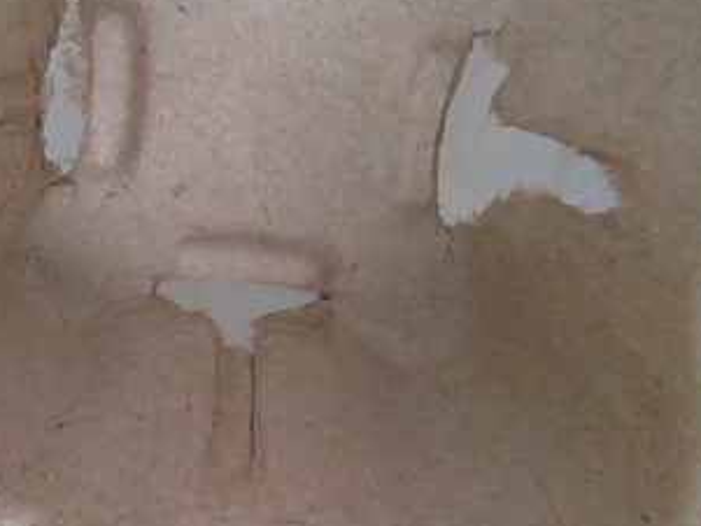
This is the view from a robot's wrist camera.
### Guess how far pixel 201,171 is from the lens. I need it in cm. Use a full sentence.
In camera coordinates, pixel 201,171 has a depth of 12.2 centimetres.

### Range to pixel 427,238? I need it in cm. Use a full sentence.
The depth of pixel 427,238 is 12.8 centimetres.

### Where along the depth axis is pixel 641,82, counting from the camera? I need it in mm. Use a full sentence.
The distance between the lens and pixel 641,82 is 101 millimetres.

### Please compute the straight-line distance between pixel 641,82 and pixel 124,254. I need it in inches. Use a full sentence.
The estimated distance from pixel 124,254 to pixel 641,82 is 2.6 inches.

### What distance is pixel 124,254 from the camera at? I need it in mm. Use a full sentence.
Pixel 124,254 appears at a camera distance of 121 millimetres.

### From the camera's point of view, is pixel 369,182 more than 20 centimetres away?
nope

